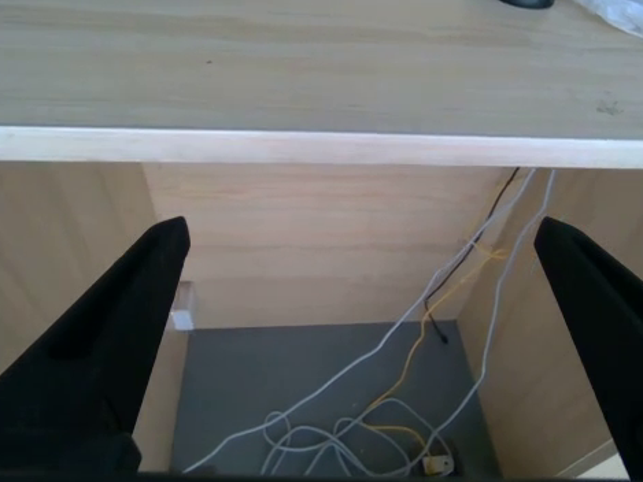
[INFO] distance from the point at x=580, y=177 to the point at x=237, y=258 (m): 0.704
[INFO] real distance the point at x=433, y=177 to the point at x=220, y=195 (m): 0.427
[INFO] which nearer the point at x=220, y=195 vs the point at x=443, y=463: point at x=220, y=195
